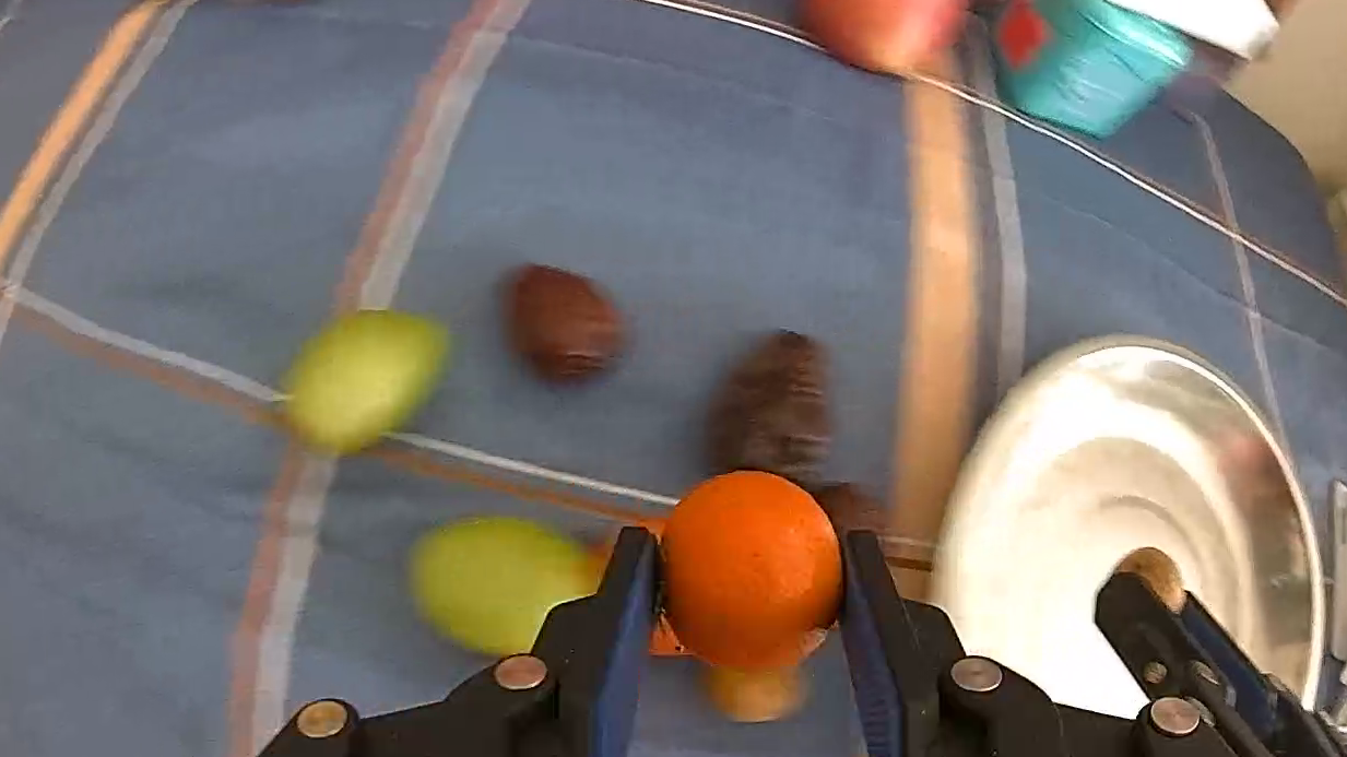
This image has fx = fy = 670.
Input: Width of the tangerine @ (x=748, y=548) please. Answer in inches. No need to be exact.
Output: Approx. 1 in
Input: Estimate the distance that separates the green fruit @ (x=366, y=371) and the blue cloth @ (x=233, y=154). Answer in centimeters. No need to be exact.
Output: Approx. 14 cm
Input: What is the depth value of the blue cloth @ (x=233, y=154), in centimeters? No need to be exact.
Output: Approx. 20 cm
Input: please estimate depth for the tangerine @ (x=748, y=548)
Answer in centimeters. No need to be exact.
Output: Approx. 10 cm
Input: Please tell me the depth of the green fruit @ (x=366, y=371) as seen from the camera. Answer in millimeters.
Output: Approx. 165 mm
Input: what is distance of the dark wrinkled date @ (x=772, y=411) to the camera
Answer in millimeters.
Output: Approx. 192 mm
